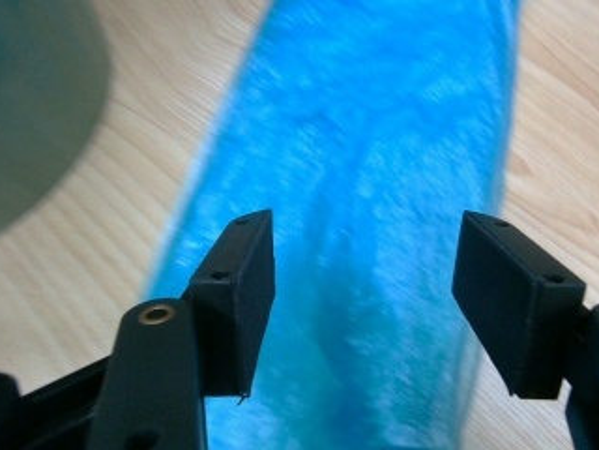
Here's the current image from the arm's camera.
> Check which of the surface at x=530, y=45 and the surface at x=47, y=293 is farther from the camera.
surface at x=530, y=45
> The blue bag at x=369, y=141 or the surface at x=513, y=229: which one is nearer the camera?
surface at x=513, y=229
> the depth at the surface at x=197, y=287? Use inches.
3
> The surface at x=148, y=111 is how far from the camera? Use inches.
7
